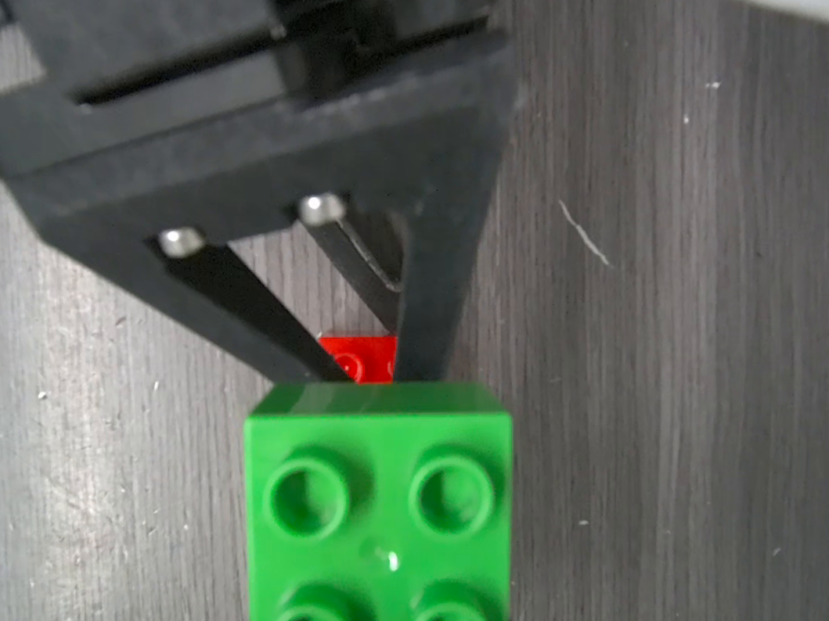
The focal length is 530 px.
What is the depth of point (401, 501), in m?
0.06
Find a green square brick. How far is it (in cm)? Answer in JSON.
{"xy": [376, 469], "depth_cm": 6.3}
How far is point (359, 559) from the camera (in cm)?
6.4
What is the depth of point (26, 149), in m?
0.07
